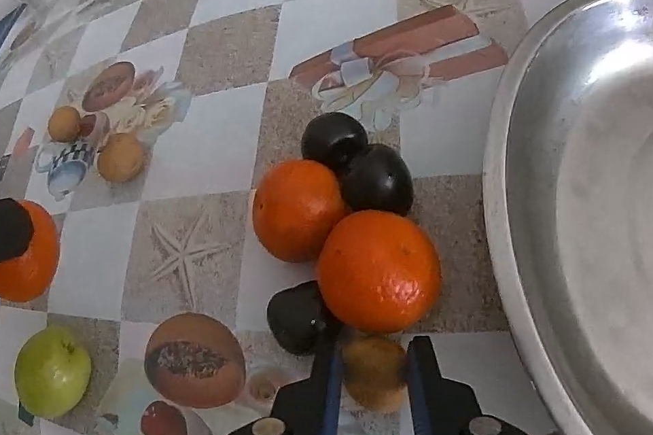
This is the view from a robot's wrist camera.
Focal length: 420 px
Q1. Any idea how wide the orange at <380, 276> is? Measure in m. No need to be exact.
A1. Roughly 0.04 meters.

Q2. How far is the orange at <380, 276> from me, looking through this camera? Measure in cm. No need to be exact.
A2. It's 12 centimeters away.

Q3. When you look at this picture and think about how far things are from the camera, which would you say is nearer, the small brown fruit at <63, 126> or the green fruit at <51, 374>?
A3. It's the green fruit.

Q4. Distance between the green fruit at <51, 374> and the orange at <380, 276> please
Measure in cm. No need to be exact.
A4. Close to 15 centimeters.

